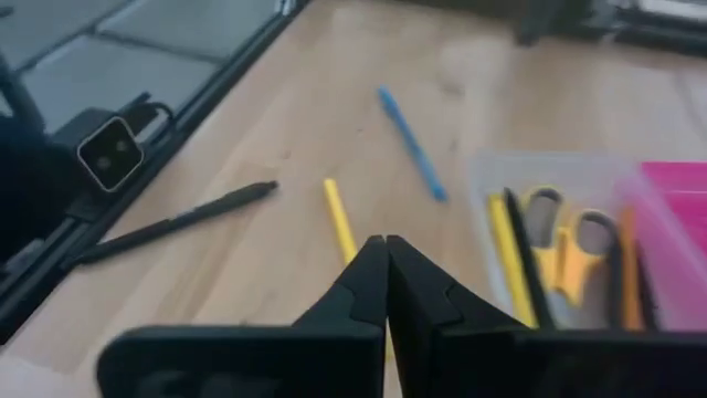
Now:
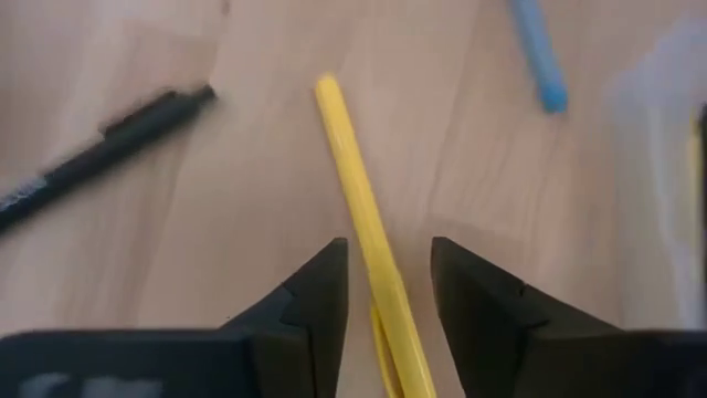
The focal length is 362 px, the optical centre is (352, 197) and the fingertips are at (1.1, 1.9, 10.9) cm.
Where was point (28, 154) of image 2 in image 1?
[185, 204]
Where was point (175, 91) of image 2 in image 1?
[261, 182]
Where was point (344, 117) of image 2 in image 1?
[336, 193]
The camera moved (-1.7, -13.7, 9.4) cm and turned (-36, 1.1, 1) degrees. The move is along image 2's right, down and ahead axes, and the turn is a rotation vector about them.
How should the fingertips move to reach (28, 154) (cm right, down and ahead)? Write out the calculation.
Match in image 1: (185, 204)
Lens distortion: small
Without the rotation = (185, 204) rotated by (36, -1.1, -1) degrees = (137, -53)
Shift in y = -53 − 154 = -207 px
Pixels from centre = -53 − 197 = -250 px
Depth = (focal length × move down − pixels from centre × move ahead) / shift = (362 × (-13.7) − (-250) × 9.4) / (-207) = (-4959.4 − (-2350)) / (-207) = -2609.4 / (-207) = 12.6 cm
Right of the camera = (x − centre x) × depth / focal length = (28 − 352) × 12.6 / 362 = -11.3 cm
Down from the camera = (y − centre y) × depth / focal length = (154 − 197) × 12.6 / 362 = -1.5 cm
From the fingertips = (right, down, depth) − fingertips = (-11.3, -1.5, 12.6) − (1.1, 1.9, 10.9) = (-12.4, -3.4, 1.7) cm
Would the fingertips close on that exact spot? no
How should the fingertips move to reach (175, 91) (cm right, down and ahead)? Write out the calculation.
Match in image 1: (261, 182)
Lens distortion: small
Without the rotation = (261, 182) rotated by (36, -1.1, -1) degrees = (225, -88)
Shift in y = -88 − 91 = -179 px
Pixels from centre = -88 − 197 = -285 px
Depth = (focal length × move down − pixels from centre × move ahead) / shift = (362 × (-13.7) − (-285) × 9.4) / (-179) = (-4959.4 − (-2679)) / (-179) = -2280.4 / (-179) = 12.7 cm
Right of the camera = (x − centre x) × depth / focal length = (175 − 352) × 12.7 / 362 = -6.2 cm
Down from the camera = (y − centre y) × depth / focal length = (91 − 197) × 12.7 / 362 = -3.7 cm
From the fingertips = (right, down, depth) − fingertips = (-6.2, -3.7, 12.7) − (1.1, 1.9, 10.9) = (-7.3, -5.6, 1.8) cm
Would the fingertips close on that exact spot? no
